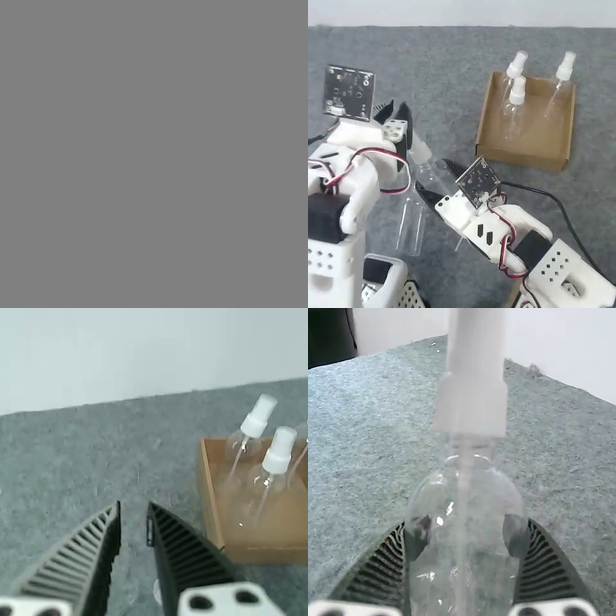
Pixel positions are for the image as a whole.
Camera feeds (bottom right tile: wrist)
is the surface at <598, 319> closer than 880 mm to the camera Yes
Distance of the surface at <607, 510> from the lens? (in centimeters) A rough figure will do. 27
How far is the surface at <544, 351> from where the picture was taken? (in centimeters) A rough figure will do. 47
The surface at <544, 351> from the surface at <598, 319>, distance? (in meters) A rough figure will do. 0.10
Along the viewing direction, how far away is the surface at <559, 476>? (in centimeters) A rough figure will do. 30
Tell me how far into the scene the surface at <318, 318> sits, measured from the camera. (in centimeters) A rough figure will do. 95
